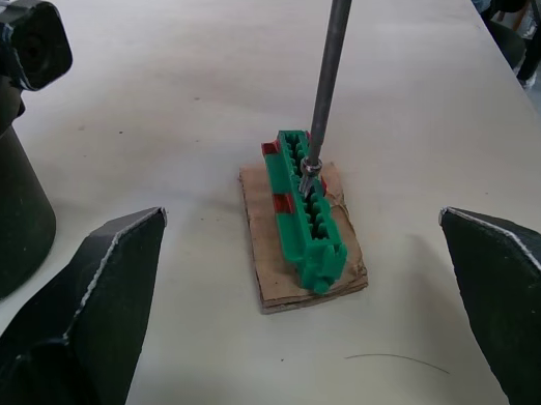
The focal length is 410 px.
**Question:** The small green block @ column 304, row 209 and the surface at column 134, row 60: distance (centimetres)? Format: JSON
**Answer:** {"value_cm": 13.3}

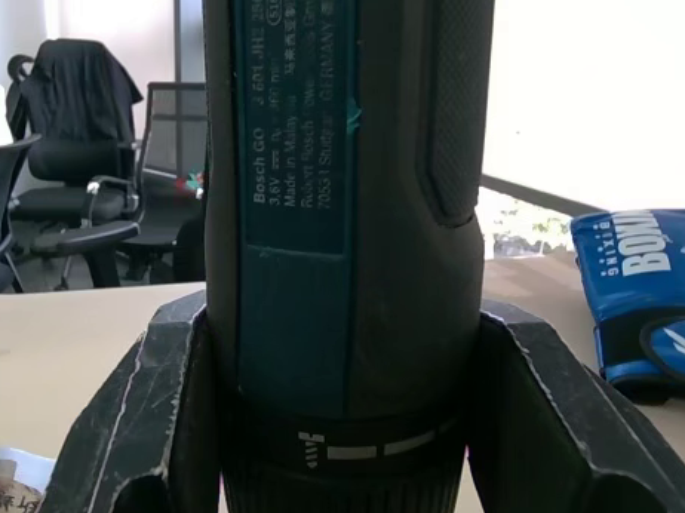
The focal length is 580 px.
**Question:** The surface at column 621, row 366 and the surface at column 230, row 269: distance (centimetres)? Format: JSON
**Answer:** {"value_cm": 48.1}

